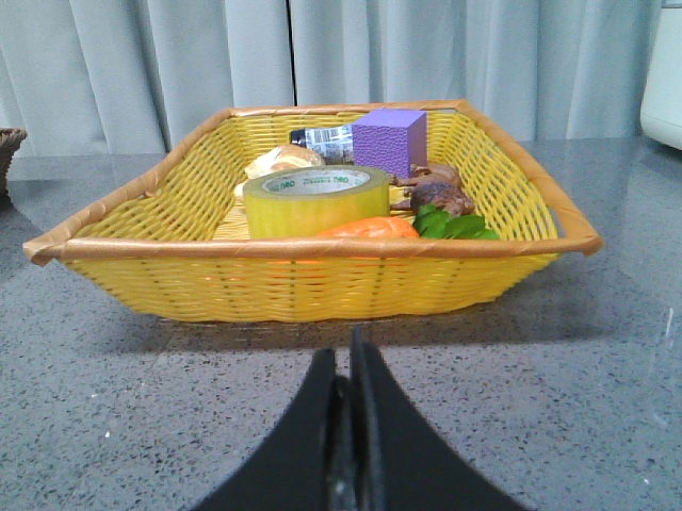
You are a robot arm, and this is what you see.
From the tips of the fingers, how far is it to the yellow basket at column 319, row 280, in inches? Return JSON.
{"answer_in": 6.4}

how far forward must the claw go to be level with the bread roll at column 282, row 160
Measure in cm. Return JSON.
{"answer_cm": 37.9}

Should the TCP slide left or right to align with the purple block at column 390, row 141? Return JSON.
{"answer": "right"}

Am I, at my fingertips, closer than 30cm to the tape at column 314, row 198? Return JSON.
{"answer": true}

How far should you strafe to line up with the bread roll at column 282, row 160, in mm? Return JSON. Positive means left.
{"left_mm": 56}

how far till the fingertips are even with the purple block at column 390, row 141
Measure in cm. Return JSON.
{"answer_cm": 41.7}

